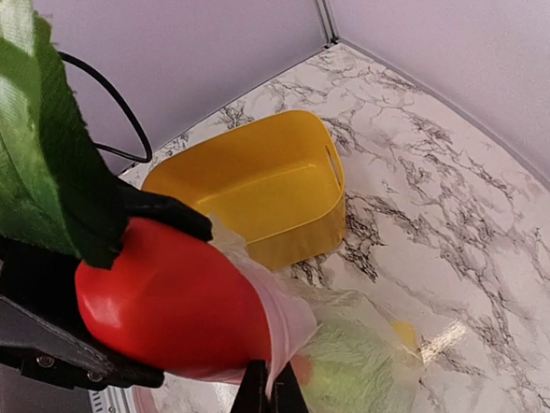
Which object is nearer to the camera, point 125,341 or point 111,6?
point 125,341

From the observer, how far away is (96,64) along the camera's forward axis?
60.9cm

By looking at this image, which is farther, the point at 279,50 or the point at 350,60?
the point at 279,50

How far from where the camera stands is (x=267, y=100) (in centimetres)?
71.2

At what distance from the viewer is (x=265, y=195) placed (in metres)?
0.551

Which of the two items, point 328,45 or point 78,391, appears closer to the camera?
point 78,391

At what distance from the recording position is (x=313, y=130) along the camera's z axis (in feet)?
1.583

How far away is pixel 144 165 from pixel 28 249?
68.4cm

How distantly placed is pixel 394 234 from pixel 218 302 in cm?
41.2

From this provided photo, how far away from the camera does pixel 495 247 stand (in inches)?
14.87

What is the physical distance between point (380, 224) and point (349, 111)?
25.9 cm

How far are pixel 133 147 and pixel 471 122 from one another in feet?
2.620

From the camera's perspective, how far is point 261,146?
529 millimetres

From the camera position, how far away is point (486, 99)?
0.456 metres

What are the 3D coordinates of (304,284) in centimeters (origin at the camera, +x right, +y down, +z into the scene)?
(4.3, 11.0, 44.7)

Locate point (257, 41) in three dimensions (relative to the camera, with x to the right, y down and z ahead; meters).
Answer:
(-0.042, -0.425, 0.756)

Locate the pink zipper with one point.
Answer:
(285,320)

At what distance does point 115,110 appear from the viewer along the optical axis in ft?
2.326
